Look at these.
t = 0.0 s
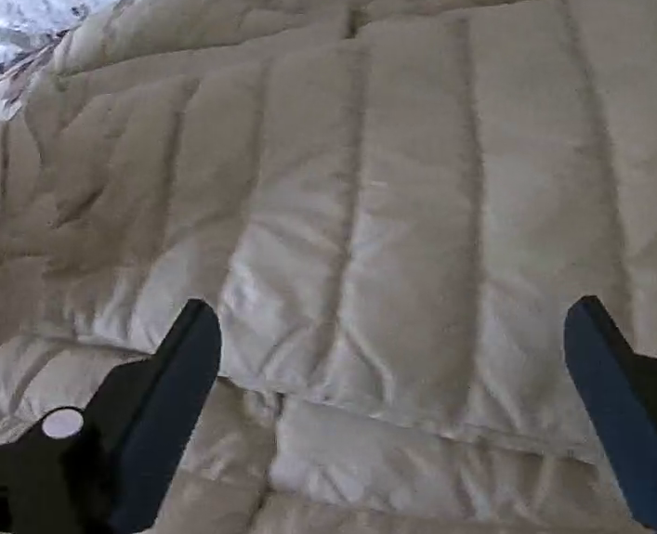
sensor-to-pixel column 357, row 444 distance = 170mm
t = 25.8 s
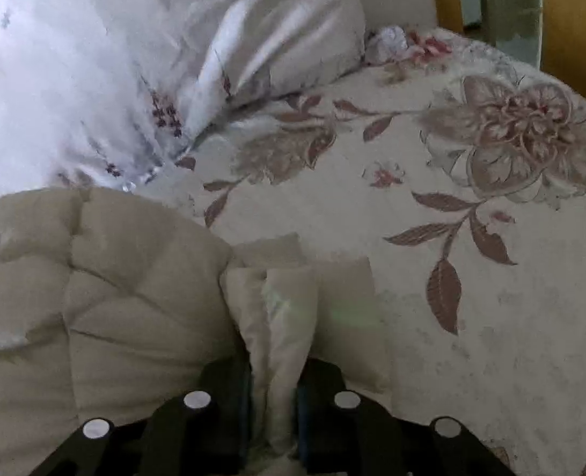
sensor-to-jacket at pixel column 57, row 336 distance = 94mm
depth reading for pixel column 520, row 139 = 186mm
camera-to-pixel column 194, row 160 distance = 268mm
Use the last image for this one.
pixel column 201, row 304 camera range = 118mm
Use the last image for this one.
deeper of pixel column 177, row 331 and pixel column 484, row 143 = Pixel column 484, row 143
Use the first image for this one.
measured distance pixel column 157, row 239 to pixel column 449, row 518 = 156mm
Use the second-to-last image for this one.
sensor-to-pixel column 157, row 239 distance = 230mm
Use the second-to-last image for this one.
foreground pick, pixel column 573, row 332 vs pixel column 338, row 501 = Pixel column 573, row 332
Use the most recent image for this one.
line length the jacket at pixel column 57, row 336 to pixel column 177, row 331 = 48mm
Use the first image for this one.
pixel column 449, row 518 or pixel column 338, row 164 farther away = Pixel column 338, row 164
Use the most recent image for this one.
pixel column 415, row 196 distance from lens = 178mm
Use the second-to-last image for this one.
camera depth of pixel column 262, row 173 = 217mm
